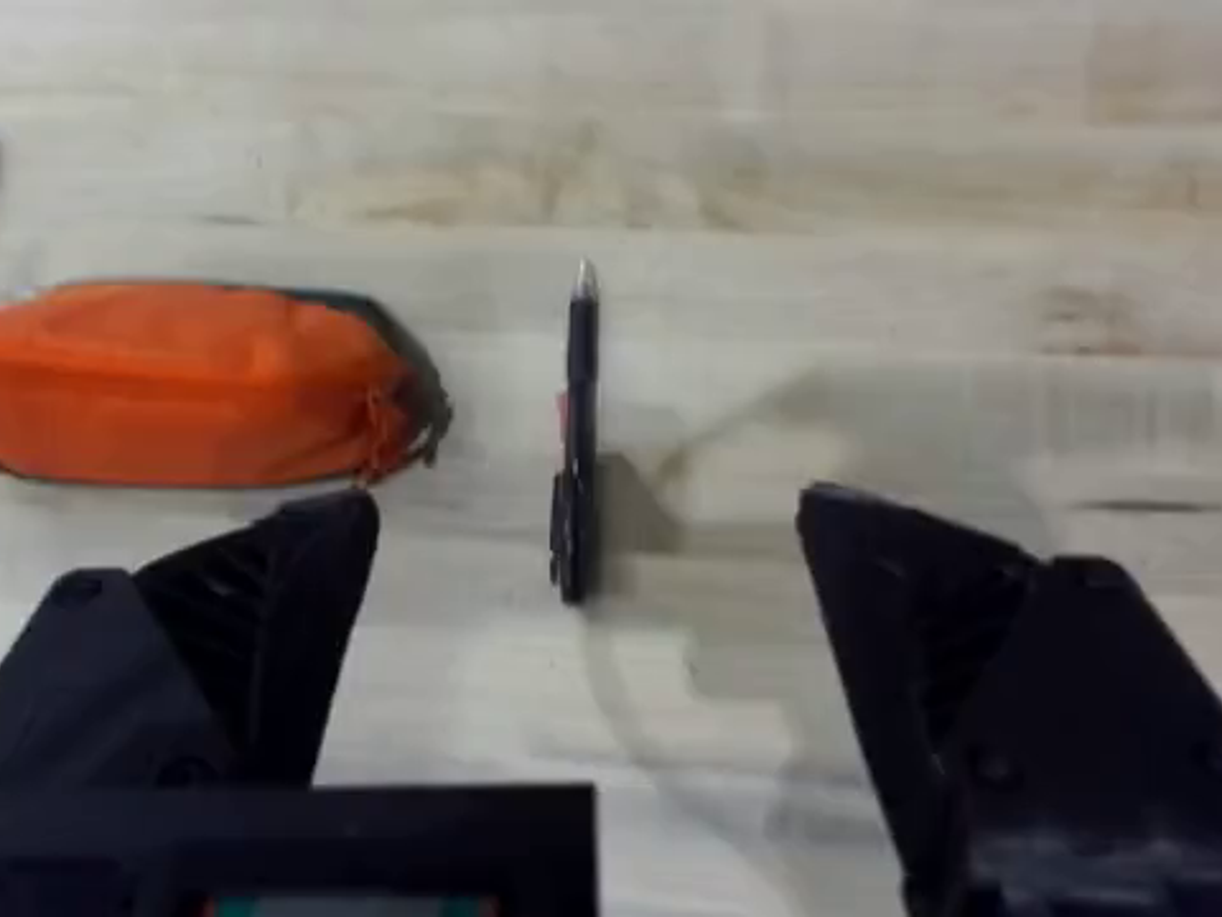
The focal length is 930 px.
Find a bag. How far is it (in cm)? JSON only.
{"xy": [138, 383], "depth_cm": 32.9}
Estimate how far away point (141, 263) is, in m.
0.431
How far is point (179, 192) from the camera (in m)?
0.429
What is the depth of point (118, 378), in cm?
32.9
